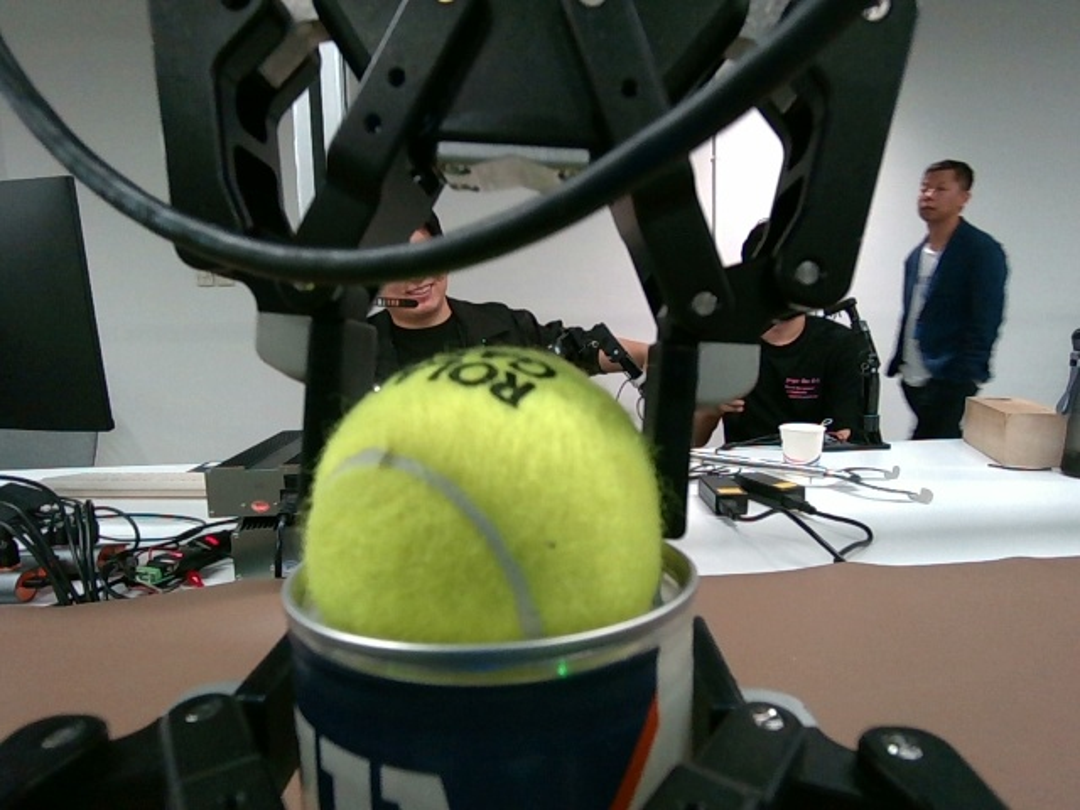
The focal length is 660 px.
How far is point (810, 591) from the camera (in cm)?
60.8
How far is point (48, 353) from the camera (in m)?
0.83
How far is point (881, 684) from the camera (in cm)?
45.5
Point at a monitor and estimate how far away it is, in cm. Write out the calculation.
Pixel: (54, 388)
Edges: (56, 178), (56, 429)
Apparent size = 429 - 178 = 251 px
True size ≈ 31.7 cm
Distance from the camera = focal length * true size / apparent size = 660 * 31.7 / 251 = 83.4 cm
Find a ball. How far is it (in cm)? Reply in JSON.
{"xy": [485, 505], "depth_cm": 8.9}
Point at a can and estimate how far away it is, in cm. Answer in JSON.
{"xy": [564, 721], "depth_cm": 9.0}
